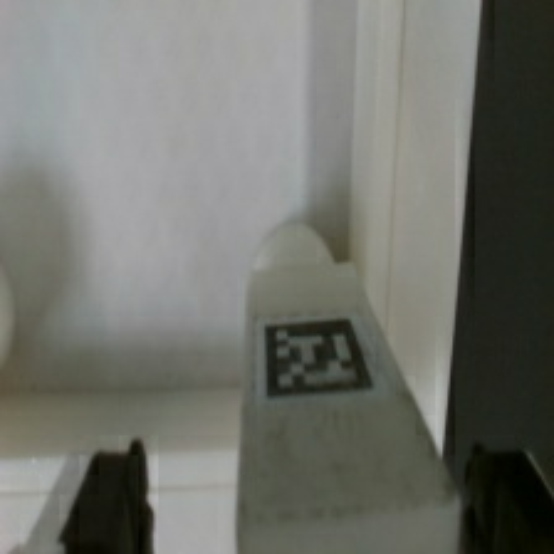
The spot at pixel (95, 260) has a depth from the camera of fourteen centimetres.
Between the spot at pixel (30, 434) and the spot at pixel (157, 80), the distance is eight centimetres.
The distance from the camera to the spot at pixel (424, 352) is twelve centimetres.
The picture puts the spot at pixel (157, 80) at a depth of thirteen centimetres.
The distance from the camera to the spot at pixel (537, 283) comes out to fifteen centimetres.
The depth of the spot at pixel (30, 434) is thirteen centimetres.
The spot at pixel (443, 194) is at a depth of eleven centimetres.
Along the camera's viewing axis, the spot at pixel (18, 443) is twelve centimetres out.
